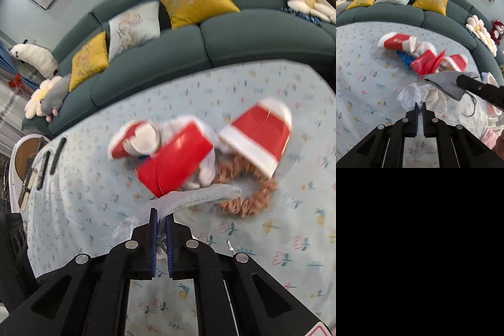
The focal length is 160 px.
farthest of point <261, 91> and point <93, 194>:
Point <93, 194>.
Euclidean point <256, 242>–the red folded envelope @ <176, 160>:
132 millimeters.
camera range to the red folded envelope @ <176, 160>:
170 millimeters.
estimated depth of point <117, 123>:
377 millimeters.
